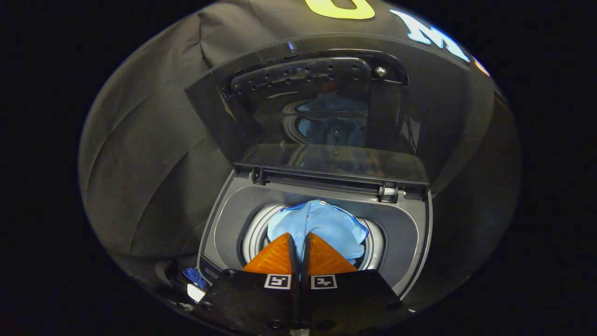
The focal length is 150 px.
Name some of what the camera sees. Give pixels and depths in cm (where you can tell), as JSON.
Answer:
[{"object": "dark lid", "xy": [326, 117], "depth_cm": 15.0}, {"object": "light blue garment", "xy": [326, 224]}, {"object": "drum", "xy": [254, 231], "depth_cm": 31.0}, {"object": "open washing machine", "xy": [410, 233], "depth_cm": 16.3}]

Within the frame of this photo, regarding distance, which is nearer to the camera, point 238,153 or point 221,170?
point 238,153

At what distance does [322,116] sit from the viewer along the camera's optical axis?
0.492 feet

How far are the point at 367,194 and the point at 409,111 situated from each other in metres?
0.149

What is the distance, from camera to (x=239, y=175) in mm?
293

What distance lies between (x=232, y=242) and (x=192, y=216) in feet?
1.790

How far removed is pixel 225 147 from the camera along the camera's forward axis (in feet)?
0.794

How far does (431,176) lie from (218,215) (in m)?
0.363

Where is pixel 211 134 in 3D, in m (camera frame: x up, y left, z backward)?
(0.078, 0.157, -0.221)

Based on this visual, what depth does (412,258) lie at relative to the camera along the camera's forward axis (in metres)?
0.129

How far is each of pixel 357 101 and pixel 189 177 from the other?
2.295ft

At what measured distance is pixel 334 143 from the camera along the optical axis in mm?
181

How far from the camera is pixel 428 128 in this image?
11.5 cm

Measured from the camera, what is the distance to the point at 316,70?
10.2 cm

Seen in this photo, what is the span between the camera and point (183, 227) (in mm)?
572

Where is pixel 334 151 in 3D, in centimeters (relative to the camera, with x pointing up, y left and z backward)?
(3.3, -4.1, -19.4)

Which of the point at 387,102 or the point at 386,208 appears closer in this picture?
the point at 387,102

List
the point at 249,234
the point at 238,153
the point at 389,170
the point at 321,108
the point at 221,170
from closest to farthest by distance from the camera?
the point at 321,108 → the point at 389,170 → the point at 238,153 → the point at 249,234 → the point at 221,170
